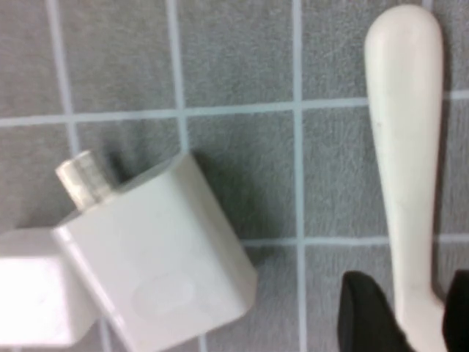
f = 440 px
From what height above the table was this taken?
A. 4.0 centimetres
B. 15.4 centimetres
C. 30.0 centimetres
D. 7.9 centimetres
B. 15.4 centimetres
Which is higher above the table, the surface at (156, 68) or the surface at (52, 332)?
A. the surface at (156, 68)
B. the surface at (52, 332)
B. the surface at (52, 332)
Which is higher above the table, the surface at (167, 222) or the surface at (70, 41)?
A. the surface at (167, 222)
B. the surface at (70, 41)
A. the surface at (167, 222)
